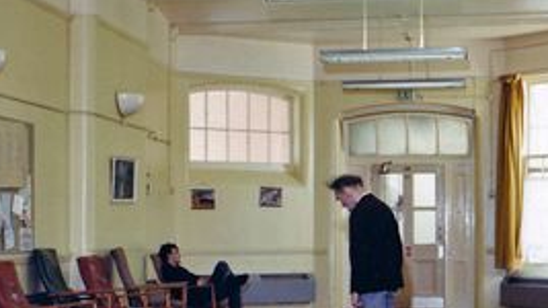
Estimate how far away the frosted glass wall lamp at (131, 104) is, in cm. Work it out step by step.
Edges: (114, 103), (145, 103)
Actual size ≈ 30.0 cm
Apparent size = 145 − 114 = 31 px
Focal length ≈ 1240 px
Depth = focal length × actual size ÷ apparent size = 1240 × 30.0 ÷ 31 = 1200.0 cm
